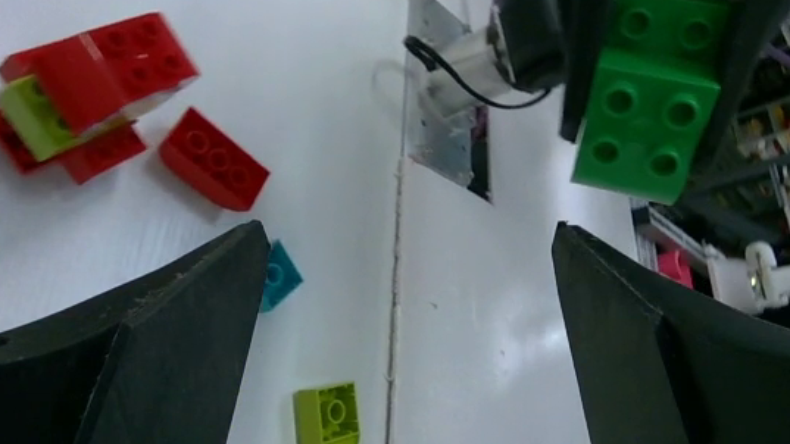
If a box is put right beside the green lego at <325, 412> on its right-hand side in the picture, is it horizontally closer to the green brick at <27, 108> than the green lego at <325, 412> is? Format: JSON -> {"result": "no"}
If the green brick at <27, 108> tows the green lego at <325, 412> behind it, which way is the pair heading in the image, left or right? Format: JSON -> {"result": "left"}
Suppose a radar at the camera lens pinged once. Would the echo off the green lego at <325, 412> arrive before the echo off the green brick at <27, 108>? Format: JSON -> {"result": "no"}
